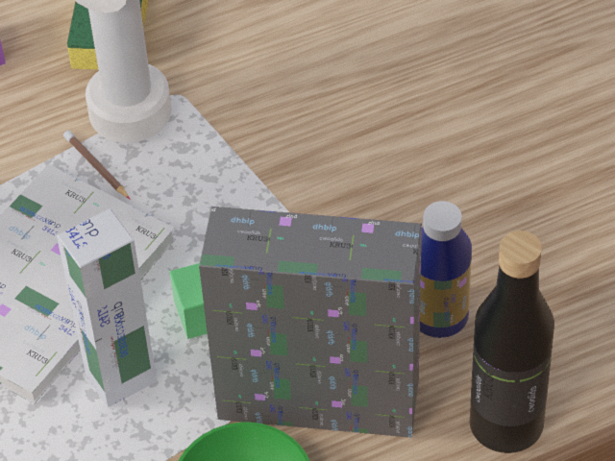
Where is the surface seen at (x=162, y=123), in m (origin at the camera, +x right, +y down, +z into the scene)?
(-0.130, -0.097, 1.851)

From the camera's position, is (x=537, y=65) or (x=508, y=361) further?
(x=537, y=65)

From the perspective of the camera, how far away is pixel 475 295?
1736mm

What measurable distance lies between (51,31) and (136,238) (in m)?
0.282

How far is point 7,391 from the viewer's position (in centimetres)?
169.0

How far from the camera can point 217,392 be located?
163.3 centimetres

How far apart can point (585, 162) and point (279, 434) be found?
39.9 centimetres

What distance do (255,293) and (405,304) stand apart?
11.2 cm

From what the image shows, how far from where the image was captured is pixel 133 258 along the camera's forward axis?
5.105 ft

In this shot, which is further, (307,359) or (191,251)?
(191,251)

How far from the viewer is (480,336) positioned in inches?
60.62

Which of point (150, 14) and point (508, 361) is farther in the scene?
point (150, 14)

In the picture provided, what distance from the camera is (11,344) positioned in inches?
66.86

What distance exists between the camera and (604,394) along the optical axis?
5.480ft

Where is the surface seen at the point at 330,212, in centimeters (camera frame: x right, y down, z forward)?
(2.0, -1.6, 179.6)

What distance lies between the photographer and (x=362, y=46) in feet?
6.288

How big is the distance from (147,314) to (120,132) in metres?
0.192
